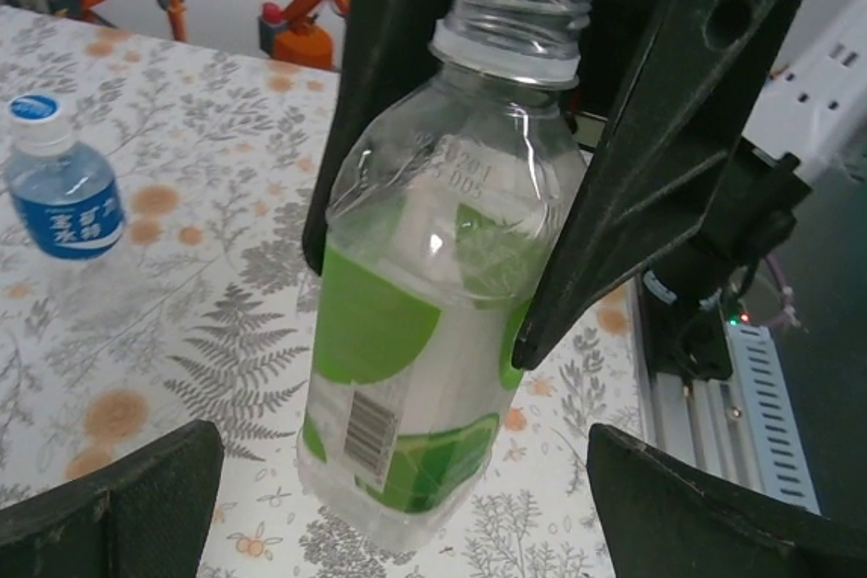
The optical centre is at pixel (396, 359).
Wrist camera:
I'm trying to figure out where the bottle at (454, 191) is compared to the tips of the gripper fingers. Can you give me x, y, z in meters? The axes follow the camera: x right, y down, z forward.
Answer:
(0.011, -0.055, -0.022)
